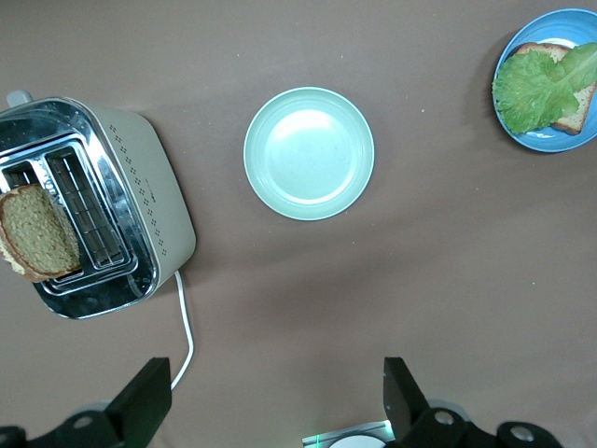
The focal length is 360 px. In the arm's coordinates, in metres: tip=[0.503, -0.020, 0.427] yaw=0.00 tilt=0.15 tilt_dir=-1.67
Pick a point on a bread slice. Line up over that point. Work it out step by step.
Bread slice: at (38, 238)
Spot straight below the gripper: (299, 203)
Error right in the image ~ -0.284 m
Error up in the image ~ -0.002 m
Image right, in the arm's axes = (cos(yaw), sin(yaw)) = (cos(0.00), sin(0.00)) = (1.000, 0.000)
Image up, in the arm's axes = (-sin(yaw), cos(yaw)) = (0.000, 1.000)
Move = error right * image right + error up * image up = -0.284 * (1.000, 0.000) + (-0.002) * (0.000, 1.000) = (-0.284, -0.002) m
New position = tip + move = (0.503, -0.020) + (-0.284, -0.002) = (0.219, -0.022) m
Distance to move = sqrt((-0.284)**2 + (-0.002)**2) = 0.284 m
Lined up already (within 0.02 m)? 0.284 >= 0.02, so no
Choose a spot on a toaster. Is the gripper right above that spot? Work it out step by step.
Toaster: at (100, 163)
Spot straight below the gripper: (299, 203)
Error right in the image ~ -0.215 m
Error up in the image ~ 0.077 m
Image right, in the arm's axes = (cos(yaw), sin(yaw)) = (cos(0.00), sin(0.00)) = (1.000, 0.000)
Image up, in the arm's axes = (-sin(yaw), cos(yaw)) = (0.000, 1.000)
Move = error right * image right + error up * image up = -0.215 * (1.000, 0.000) + 0.077 * (0.000, 1.000) = (-0.215, 0.077) m
New position = tip + move = (0.503, -0.020) + (-0.215, 0.077) = (0.288, 0.057) m
Distance to move = sqrt((-0.215)**2 + 0.077**2) = 0.228 m
Lined up (within 0.02 m)? 0.228 >= 0.02, so no
